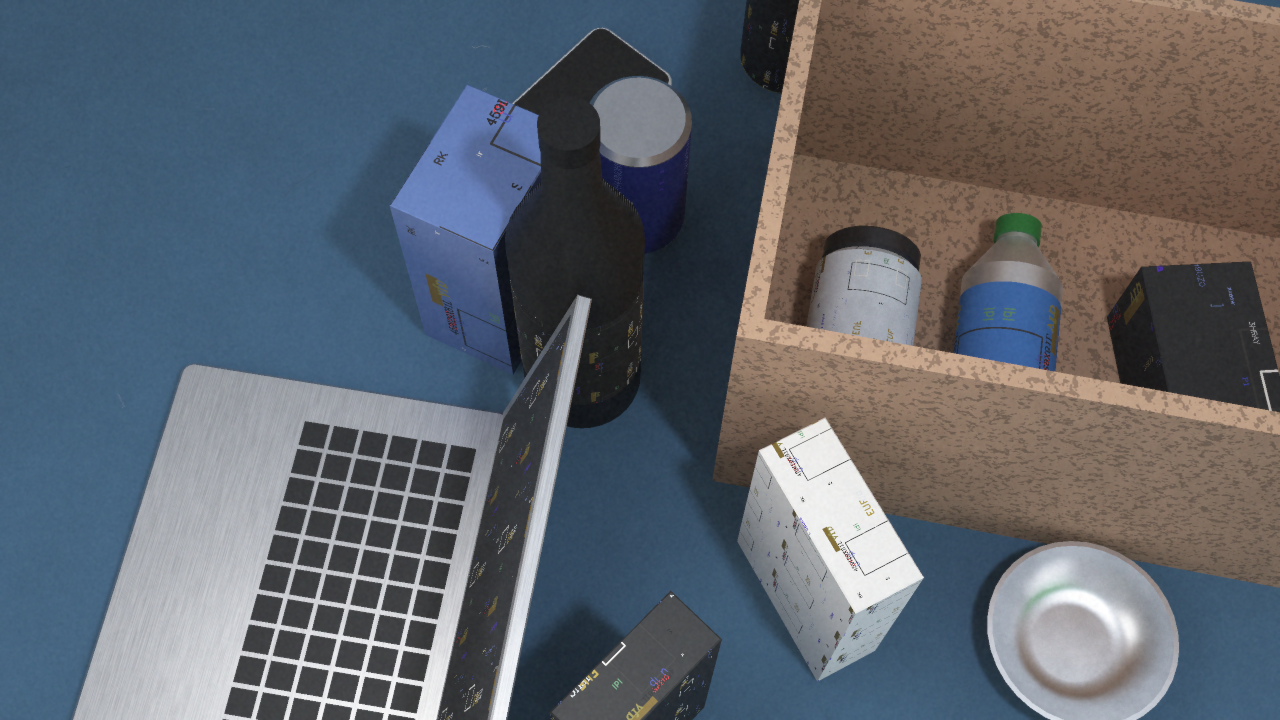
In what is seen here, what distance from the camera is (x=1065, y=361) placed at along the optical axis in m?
1.00

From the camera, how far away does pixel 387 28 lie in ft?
3.63

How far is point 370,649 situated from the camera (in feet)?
2.98

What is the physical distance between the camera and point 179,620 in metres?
0.92

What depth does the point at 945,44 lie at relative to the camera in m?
0.92

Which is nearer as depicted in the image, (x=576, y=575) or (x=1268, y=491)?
(x=1268, y=491)

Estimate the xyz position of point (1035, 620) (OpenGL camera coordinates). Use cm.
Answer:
(24.2, -15.9, -93.0)

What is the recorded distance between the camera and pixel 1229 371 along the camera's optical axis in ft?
3.01

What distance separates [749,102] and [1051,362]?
291mm

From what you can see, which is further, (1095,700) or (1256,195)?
(1256,195)

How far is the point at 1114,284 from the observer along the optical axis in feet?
3.36

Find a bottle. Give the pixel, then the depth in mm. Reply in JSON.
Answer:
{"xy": [582, 259], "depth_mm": 792}

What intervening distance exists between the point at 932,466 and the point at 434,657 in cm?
31.5

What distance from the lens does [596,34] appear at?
109.6cm

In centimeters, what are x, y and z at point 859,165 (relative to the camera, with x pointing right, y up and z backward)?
(15.3, 13.5, -106.0)

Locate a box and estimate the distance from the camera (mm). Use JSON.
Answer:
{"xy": [469, 224], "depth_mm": 844}

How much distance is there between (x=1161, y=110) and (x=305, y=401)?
566 mm

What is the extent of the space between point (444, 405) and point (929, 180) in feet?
1.21

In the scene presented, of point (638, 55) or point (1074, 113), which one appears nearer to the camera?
point (1074, 113)
